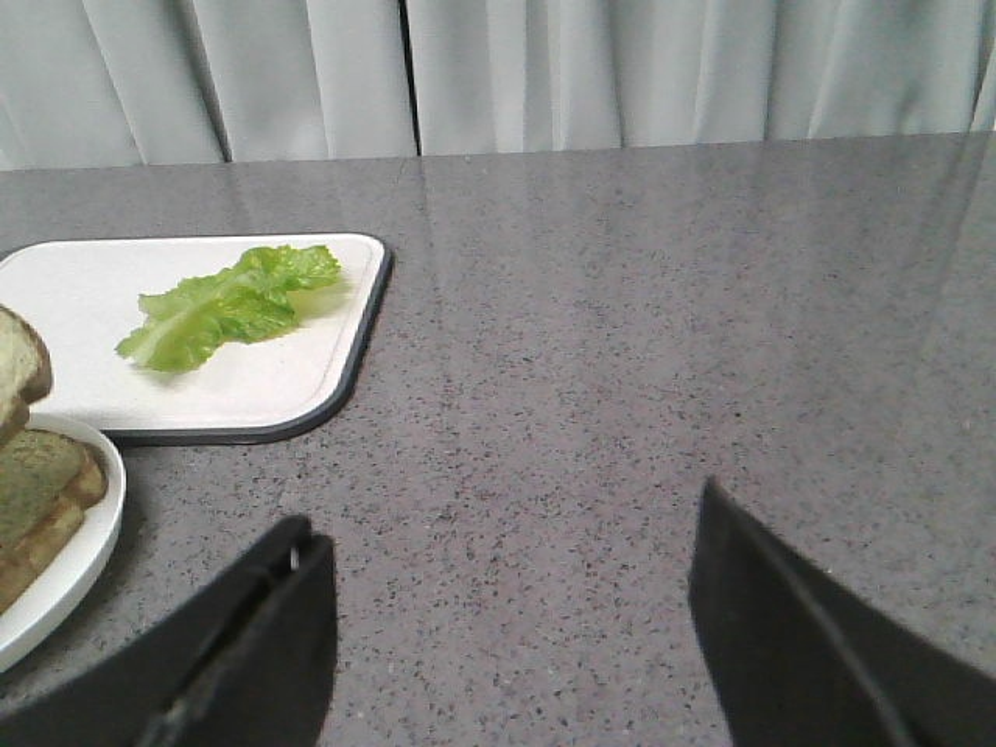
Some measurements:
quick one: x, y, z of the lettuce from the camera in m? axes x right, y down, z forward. (-0.164, -0.033, 0.498)
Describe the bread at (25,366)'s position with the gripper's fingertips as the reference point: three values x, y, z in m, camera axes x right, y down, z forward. (-0.209, -0.027, 0.224)
